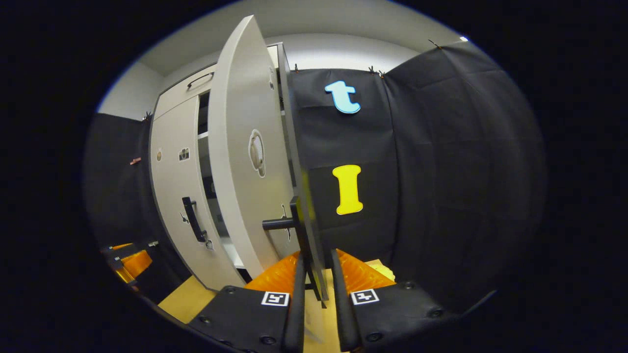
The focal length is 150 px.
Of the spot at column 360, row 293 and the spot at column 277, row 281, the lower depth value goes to the spot at column 360, row 293.
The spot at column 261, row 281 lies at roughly 80 millimeters from the camera.
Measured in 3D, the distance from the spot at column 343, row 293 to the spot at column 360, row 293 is 11 millimeters.
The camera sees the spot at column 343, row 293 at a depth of 66 millimeters.
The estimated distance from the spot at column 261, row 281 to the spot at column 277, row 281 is 12 millimeters.
